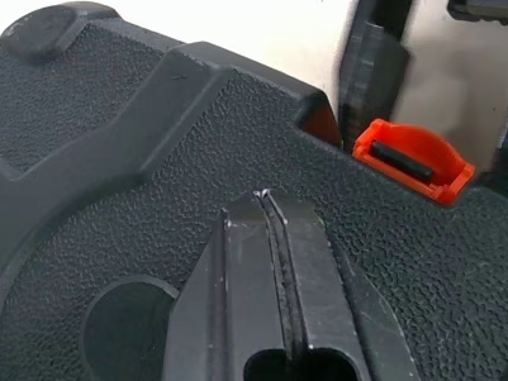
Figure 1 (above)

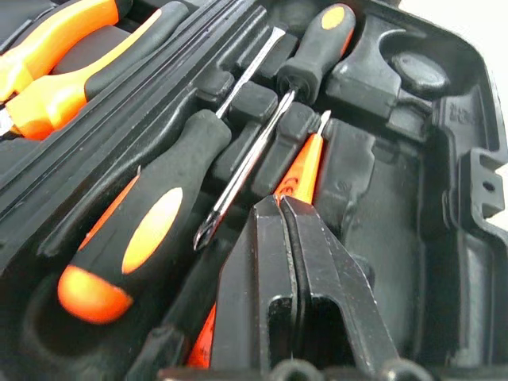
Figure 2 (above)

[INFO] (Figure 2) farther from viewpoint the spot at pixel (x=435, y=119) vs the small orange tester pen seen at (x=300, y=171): The spot at pixel (x=435, y=119).
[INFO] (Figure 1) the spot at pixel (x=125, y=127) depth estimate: 4.9 inches.
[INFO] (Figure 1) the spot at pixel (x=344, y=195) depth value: 4.3 inches.
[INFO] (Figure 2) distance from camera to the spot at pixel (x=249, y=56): 6.0 inches.
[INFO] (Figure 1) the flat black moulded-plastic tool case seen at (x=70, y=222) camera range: 4.6 inches.
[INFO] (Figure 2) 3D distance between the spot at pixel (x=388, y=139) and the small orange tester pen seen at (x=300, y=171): 2.4 inches.
